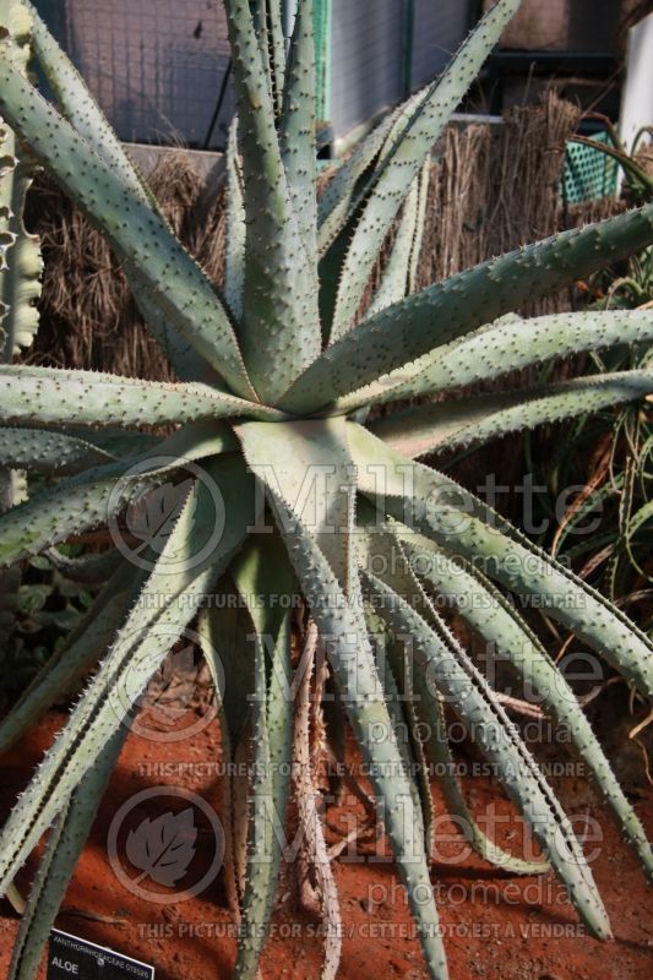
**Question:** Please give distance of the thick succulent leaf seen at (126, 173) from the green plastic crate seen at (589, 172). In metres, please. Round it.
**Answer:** 1.8

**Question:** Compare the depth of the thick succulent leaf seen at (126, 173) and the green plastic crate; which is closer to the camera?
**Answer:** thick succulent leaf

